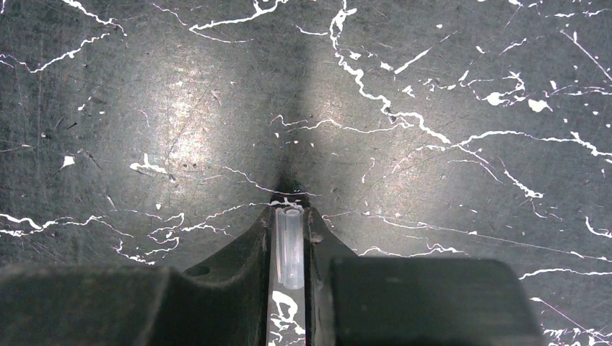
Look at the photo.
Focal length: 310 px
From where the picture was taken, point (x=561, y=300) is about 18.1 centimetres away.
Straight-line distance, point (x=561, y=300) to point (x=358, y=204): 13.9 centimetres.
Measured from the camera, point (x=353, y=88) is 13.9 centimetres away.
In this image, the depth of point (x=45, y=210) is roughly 14.4 centimetres.
